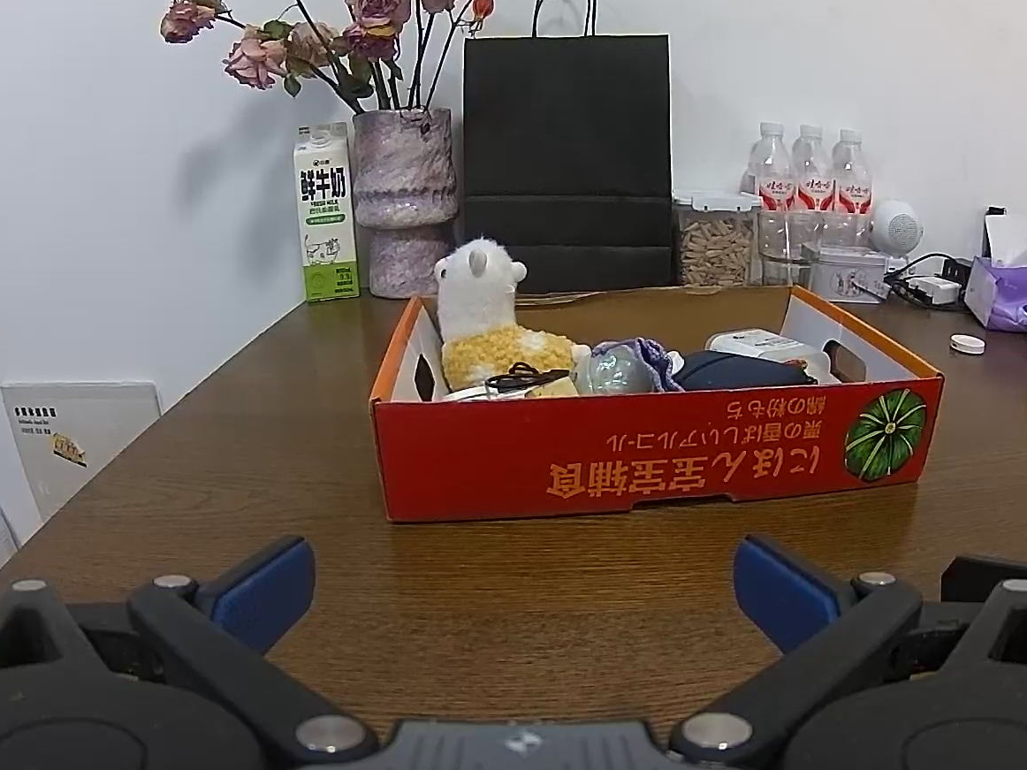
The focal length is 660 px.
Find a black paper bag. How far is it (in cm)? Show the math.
Location: (566, 157)
Edges: (459, 168), (670, 159)
Apparent size = sqrt((670 - 459)^2 + (168 - 159)^2) = 211 px
Real size ≈ 25.7 cm
Depth = focal length * real size / apparent size = 660 * 25.7 / 211 = 80.4 cm
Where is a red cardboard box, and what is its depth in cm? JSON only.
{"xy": [656, 455], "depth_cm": 33.9}
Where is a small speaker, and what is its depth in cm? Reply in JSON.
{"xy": [896, 224], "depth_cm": 81.0}
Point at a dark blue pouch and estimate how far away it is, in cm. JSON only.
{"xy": [745, 371], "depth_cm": 39.6}
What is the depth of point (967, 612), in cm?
8.3
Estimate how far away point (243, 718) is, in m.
0.06
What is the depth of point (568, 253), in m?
0.80
